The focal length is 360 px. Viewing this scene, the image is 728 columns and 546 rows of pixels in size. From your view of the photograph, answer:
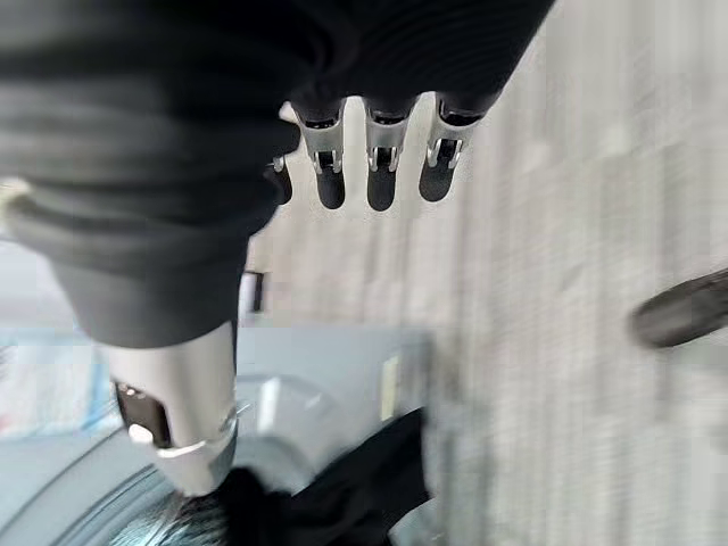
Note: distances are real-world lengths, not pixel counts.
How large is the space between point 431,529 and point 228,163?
2.442 ft

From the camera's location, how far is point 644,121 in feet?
1.614

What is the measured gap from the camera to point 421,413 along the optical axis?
0.626m

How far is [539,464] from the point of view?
0.535 metres

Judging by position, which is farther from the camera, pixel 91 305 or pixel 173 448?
pixel 173 448

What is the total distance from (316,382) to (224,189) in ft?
1.336

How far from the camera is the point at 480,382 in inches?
23.26

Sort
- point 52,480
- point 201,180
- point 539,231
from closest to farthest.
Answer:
point 201,180 < point 52,480 < point 539,231

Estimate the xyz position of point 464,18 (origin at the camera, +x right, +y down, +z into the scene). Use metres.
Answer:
(0.021, -0.048, 0.064)

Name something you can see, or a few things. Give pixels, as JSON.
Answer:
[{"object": "black laundry", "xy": [341, 489]}]

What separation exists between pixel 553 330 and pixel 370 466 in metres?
0.332

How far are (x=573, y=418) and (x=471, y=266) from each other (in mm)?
267

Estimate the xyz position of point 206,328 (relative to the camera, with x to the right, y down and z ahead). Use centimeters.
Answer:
(-2.7, 0.7, 7.0)

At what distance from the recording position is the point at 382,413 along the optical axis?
55.1 cm

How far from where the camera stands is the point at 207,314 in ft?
0.224

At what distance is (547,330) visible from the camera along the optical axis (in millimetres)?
540

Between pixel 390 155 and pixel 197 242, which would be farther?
pixel 390 155

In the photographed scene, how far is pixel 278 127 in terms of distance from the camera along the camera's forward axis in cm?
6.2
